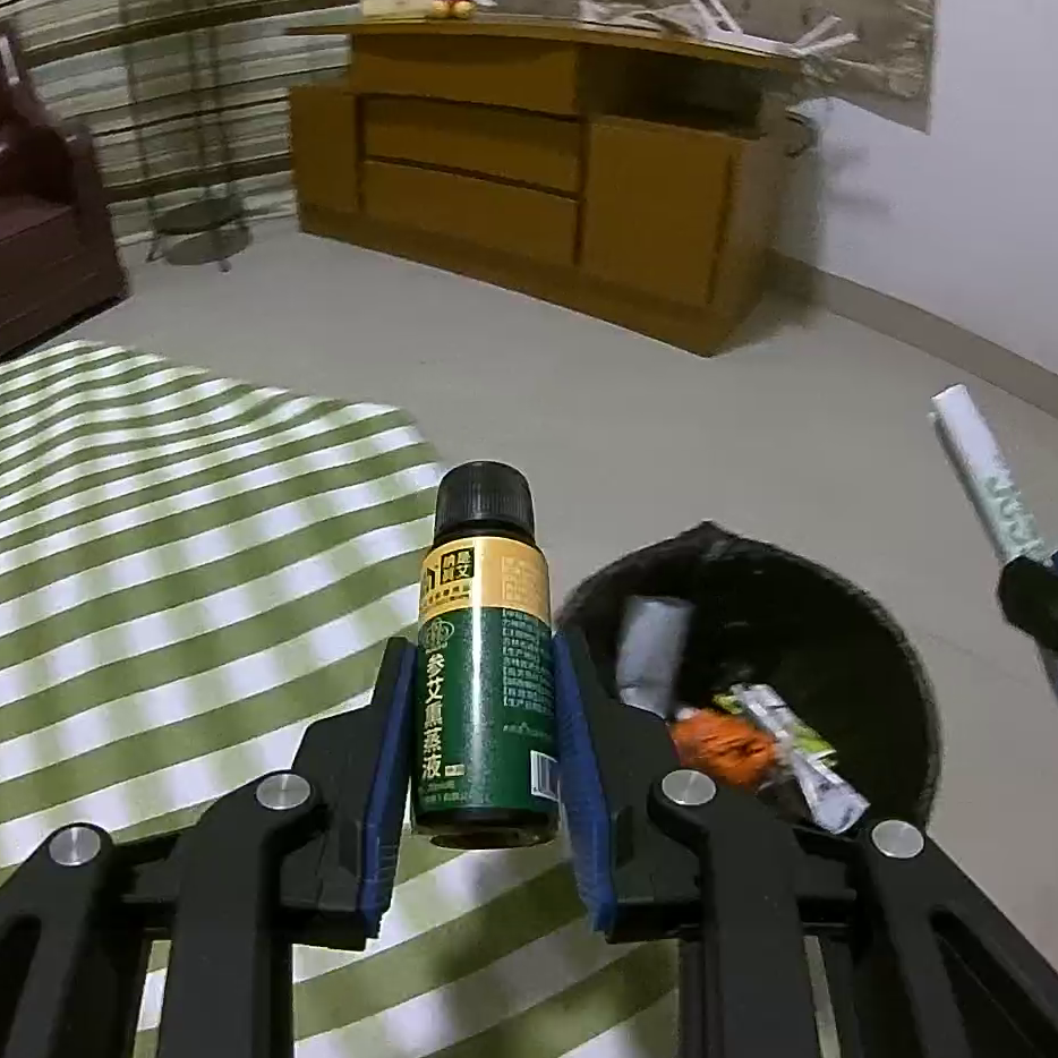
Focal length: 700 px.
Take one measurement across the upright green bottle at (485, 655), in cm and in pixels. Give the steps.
Real size ~ 2.3 cm
Edge pixels: (417, 655), (551, 655)
Size in pixels = 551 - 417 = 134 px
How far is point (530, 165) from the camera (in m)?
1.36
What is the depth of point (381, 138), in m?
1.55
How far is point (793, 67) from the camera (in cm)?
113.8
